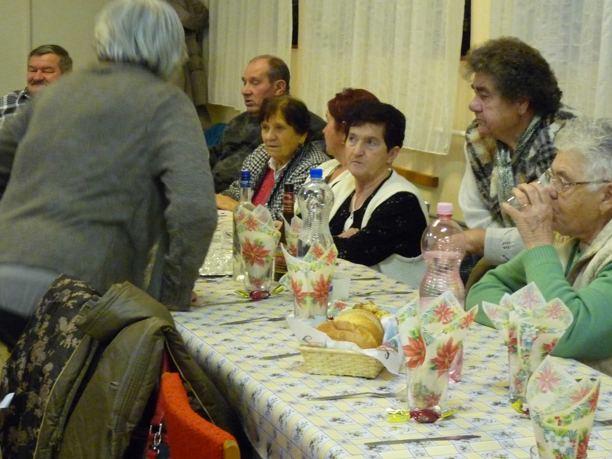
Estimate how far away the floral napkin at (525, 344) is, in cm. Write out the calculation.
Endpoints: (491, 302), (524, 412)
True size ~ 20.7 cm
Apparent size = sqrt((524 - 491)**2 + (412 - 302)**2) = 115 px
Focal length ~ 1310 px
Distance from the camera = focal length * true size / apparent size = 1310 * 20.7 / 115 = 235.8 cm
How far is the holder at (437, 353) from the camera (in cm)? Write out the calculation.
Endpoints: (432, 299), (444, 410)
True size ~ 19.5 cm
Apparent size = sqrt((444 - 432)**2 + (410 - 299)**2) = 112 px
Distance from the camera = focal length * true size / apparent size = 1310 * 19.5 / 112 = 228.1 cm
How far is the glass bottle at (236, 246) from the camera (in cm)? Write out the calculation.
Endpoints: (245, 170), (234, 279)
True size ~ 29.1 cm
Apparent size = sqrt((245 - 234)**2 + (279 - 170)**2) = 110 px
Distance from the camera = focal length * true size / apparent size = 1310 * 29.1 / 110 = 346.6 cm
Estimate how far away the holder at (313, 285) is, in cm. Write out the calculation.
Endpoints: (309, 249), (309, 318)
True size ~ 15.7 cm
Apparent size = 318 - 249 = 69 px
Distance from the camera = focal length * true size / apparent size = 1310 * 15.7 / 69 = 298.1 cm
